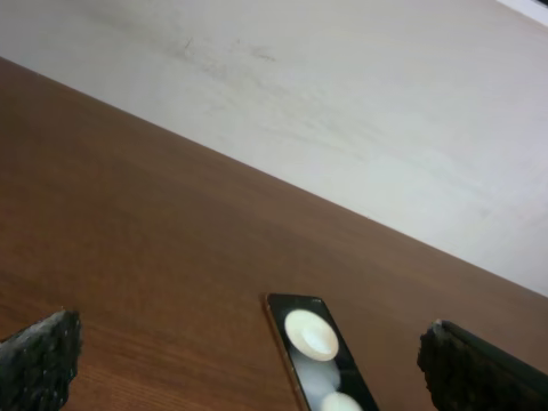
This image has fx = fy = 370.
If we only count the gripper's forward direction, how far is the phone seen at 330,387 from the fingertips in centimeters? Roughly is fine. About 14 centimeters, forward only.
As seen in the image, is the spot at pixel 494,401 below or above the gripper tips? The spot at pixel 494,401 appears below the gripper tips in the image.
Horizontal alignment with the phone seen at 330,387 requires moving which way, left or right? Right.
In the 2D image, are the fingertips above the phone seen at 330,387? Yes.
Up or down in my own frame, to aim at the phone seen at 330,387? Down from the camera's view.
